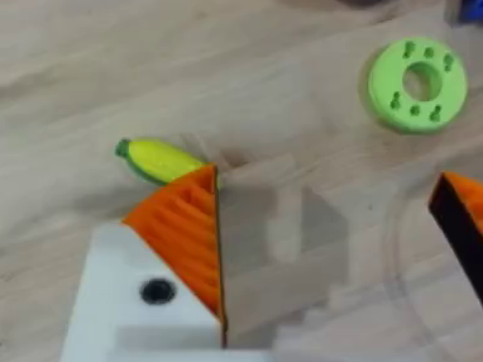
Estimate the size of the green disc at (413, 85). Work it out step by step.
Actual span ~ 9.2 cm
Edges: (368, 85), (467, 85)
Span in the image = 467 - 368 = 99 px
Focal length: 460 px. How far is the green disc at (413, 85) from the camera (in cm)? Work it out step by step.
Depth = focal length * actual span / span in the image = 460 * 9.2 / 99 = 42.7 cm
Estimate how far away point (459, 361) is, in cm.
41.5
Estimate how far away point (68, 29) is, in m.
0.444
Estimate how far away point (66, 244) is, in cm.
40.0
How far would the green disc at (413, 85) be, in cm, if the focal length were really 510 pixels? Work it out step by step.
Depth = focal length * actual span / span in the image = 510 * 9.2 / 99 = 47.4 cm
